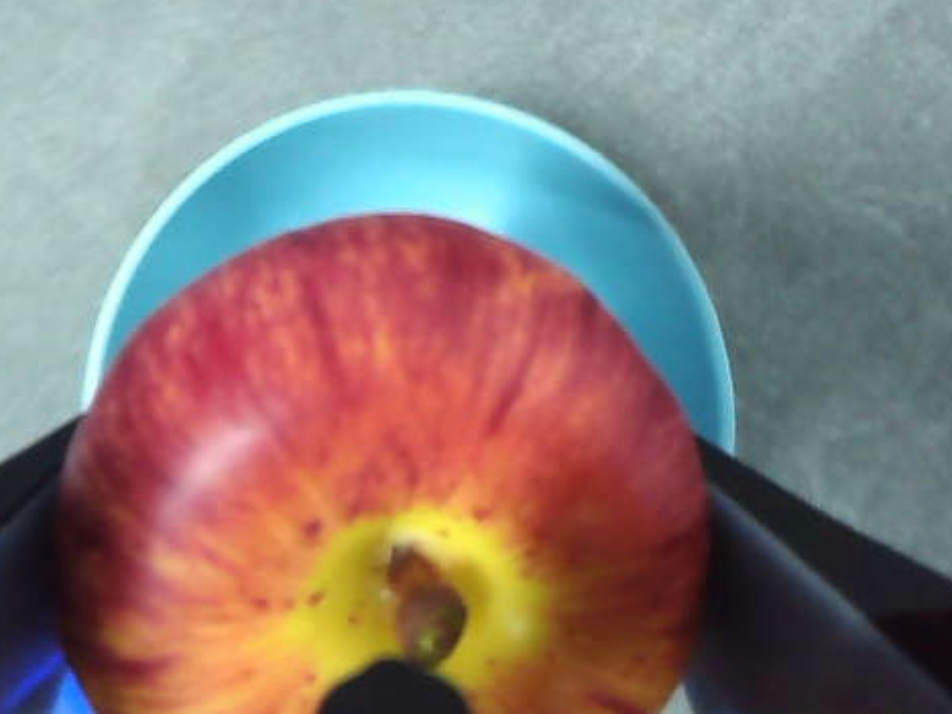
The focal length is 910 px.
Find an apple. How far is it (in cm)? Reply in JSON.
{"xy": [385, 474], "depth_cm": 8.2}
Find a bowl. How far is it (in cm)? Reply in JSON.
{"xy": [405, 159], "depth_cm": 19.1}
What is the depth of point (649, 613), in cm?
8.8
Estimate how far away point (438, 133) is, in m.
0.18
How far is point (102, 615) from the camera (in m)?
0.09
